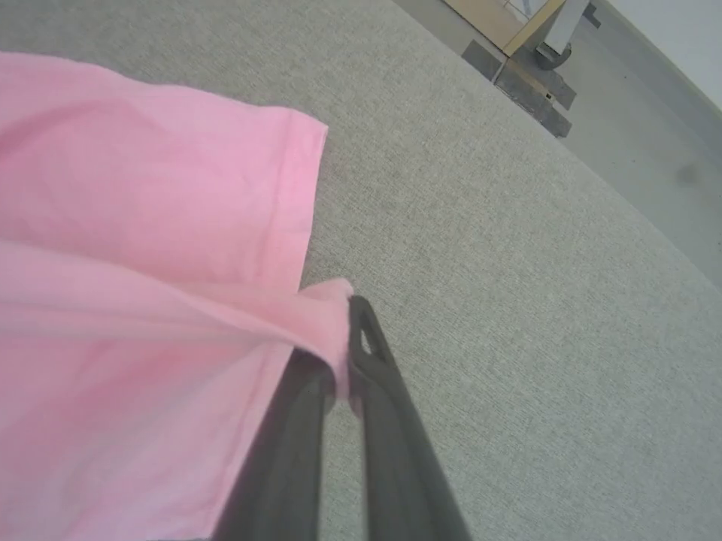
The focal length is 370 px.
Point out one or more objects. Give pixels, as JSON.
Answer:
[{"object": "shorts", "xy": [70, 300]}]

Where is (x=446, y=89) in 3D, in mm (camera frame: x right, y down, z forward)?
(54, -115, 240)

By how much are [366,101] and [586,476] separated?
25.3 cm

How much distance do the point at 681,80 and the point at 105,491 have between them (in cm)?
107.5

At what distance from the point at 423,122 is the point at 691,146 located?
93.4cm

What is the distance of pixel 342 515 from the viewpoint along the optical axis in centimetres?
17.2

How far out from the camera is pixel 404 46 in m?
0.235

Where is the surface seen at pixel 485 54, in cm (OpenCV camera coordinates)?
(23.1, -40.2, 70.2)

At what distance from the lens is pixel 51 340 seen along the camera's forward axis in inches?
5.22

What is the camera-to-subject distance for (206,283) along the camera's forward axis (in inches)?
6.11

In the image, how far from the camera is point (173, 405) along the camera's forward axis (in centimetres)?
14.2

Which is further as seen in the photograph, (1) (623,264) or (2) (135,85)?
(1) (623,264)

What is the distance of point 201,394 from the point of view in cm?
14.4

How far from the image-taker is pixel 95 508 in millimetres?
130

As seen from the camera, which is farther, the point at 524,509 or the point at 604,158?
the point at 604,158

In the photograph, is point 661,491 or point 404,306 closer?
point 404,306

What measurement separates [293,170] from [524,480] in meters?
0.208

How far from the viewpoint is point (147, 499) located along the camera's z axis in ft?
0.443
